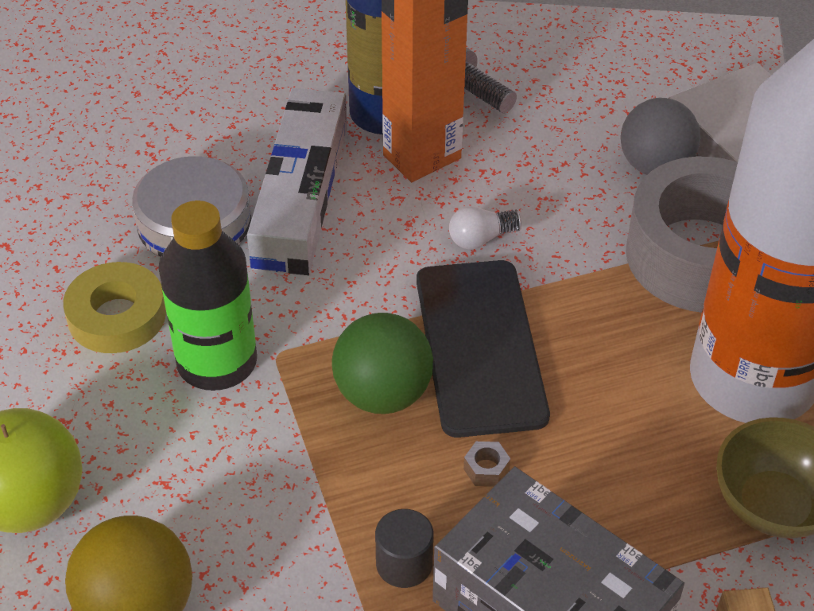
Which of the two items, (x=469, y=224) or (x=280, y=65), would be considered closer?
(x=469, y=224)

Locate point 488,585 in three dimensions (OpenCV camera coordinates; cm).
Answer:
(4.6, 15.6, 80.3)

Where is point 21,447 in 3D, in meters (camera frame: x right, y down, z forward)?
(-0.230, 0.085, 0.857)

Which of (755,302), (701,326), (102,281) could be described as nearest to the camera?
(755,302)

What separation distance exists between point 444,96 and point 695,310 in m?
0.242

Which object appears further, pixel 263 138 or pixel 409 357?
pixel 263 138

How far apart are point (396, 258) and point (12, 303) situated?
0.278 metres

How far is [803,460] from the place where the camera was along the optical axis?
92.1cm

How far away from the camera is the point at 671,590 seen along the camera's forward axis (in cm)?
80.1

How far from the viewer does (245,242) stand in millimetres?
1067

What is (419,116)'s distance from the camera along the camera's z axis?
106.4 cm

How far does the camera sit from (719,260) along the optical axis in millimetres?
894

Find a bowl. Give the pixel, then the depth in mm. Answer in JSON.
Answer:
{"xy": [770, 476], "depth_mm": 923}

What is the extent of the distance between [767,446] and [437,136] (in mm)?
346

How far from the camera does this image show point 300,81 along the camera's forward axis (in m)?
1.190

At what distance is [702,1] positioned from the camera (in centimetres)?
238.1

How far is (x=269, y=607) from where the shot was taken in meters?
0.865

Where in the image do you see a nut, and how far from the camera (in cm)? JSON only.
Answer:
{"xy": [486, 453], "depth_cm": 93.1}

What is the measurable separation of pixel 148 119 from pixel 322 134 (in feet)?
0.525
